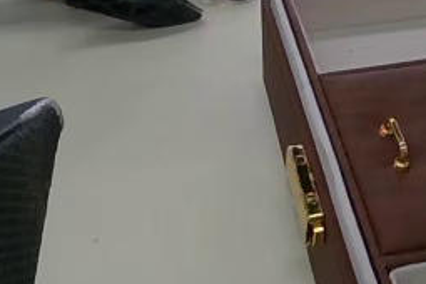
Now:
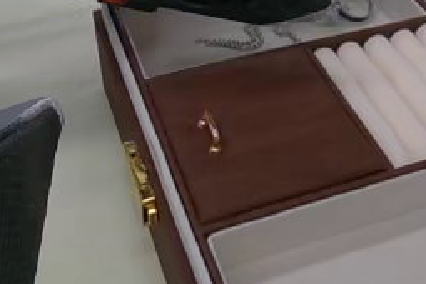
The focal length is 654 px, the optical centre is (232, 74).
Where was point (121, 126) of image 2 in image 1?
[281, 125]
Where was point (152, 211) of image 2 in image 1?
[319, 229]
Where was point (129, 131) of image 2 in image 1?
[293, 132]
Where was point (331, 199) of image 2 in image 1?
out of view
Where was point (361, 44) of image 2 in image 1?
out of view
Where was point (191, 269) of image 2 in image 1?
out of view
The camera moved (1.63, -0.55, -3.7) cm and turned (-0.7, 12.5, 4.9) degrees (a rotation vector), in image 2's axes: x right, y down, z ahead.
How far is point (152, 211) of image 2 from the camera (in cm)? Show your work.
In image 1: (319, 229)
Lens distortion: small
With the camera's turn undone = (319, 229) rotated by (0.7, -12.5, -4.9) degrees = (188, 218)
Disparity in x = 188 - 152 = 36 px
Pixels from centre = 188 - 232 = -44 px
Depth = (focal length × move right - pixels from centre × move ahead) / disparity = (654 × 1.63 - (-44) × (-3.7)) / 36 = (1066.02 - 162.8) / 36 = 903.22 / 36 = 25.1 cm
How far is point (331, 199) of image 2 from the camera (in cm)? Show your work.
In image 1: out of view, so can't triangulate
Estimated depth ≈ 23.9 cm
